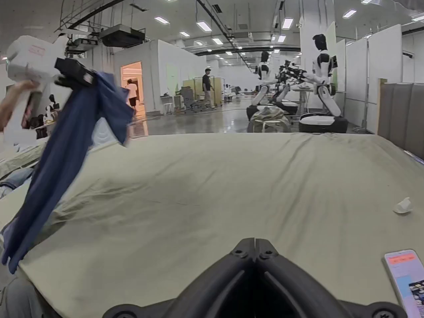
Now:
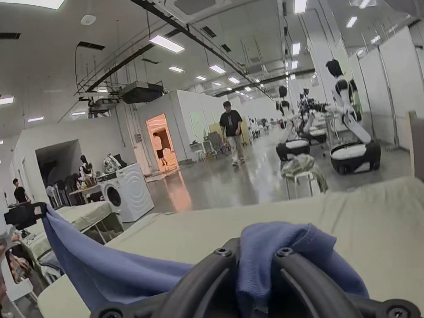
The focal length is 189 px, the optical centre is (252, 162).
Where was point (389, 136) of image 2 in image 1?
[357, 119]
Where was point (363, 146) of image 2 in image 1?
[331, 117]
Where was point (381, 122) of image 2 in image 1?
[352, 105]
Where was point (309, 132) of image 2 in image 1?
[281, 102]
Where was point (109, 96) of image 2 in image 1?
[89, 36]
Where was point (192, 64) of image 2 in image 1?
[179, 18]
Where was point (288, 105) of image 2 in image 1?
[267, 70]
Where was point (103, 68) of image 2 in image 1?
[89, 6]
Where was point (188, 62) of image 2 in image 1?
[176, 15]
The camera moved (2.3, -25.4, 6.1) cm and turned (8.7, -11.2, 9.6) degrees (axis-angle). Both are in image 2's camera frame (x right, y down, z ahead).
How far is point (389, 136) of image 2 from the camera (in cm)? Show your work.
Same point in image 1: (357, 119)
Lens distortion: too large to triangulate
Estimated depth ≈ 295.3 cm
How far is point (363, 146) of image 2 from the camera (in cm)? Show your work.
Same point in image 1: (331, 117)
Lens distortion: too large to triangulate
Estimated depth ≈ 223.8 cm
